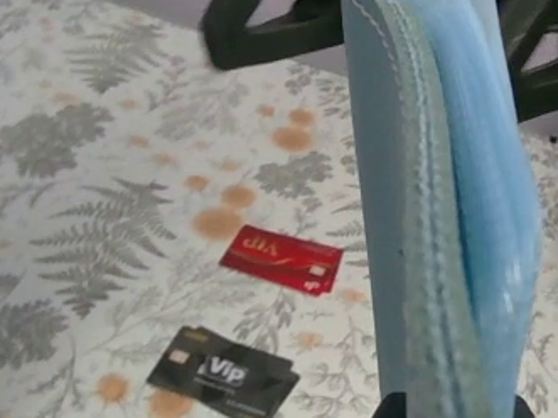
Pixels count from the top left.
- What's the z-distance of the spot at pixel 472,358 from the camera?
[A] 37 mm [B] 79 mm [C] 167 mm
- B
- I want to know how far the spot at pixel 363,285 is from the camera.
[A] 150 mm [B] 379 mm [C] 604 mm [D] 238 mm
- C
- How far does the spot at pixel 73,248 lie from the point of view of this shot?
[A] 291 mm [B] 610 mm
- B
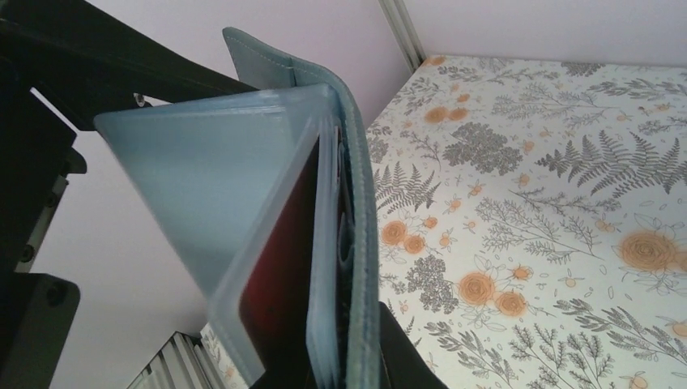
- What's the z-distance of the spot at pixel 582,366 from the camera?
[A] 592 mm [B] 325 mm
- B
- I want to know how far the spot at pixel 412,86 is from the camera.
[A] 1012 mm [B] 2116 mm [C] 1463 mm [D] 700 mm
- D
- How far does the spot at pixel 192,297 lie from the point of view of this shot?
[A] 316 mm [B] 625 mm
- B
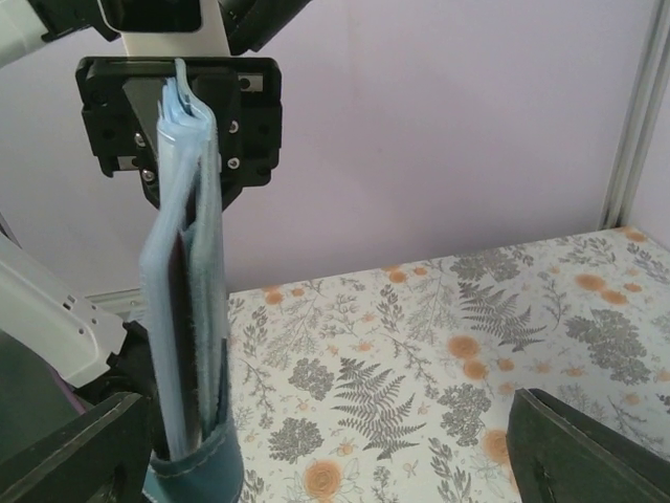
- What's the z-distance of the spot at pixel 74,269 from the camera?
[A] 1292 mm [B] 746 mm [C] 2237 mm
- B
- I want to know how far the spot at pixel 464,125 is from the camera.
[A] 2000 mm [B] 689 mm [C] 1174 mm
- B
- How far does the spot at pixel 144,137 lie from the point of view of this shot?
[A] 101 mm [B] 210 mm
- B
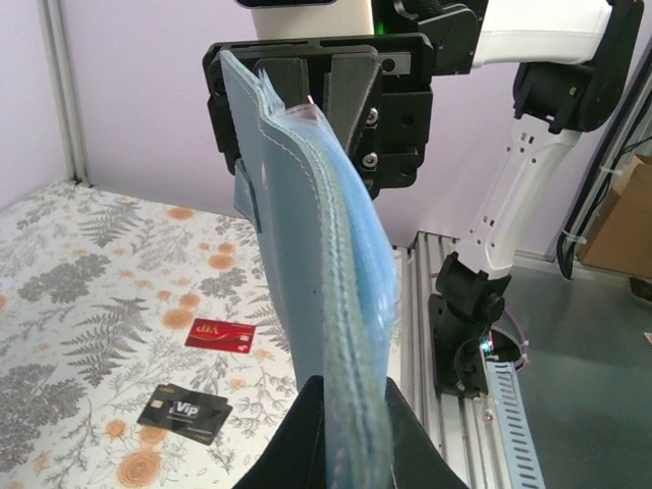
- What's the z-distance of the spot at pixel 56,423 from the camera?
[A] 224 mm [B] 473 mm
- B
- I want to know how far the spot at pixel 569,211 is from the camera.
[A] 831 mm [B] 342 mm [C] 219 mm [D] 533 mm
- A
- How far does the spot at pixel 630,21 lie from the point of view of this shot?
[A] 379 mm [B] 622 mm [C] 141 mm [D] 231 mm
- A
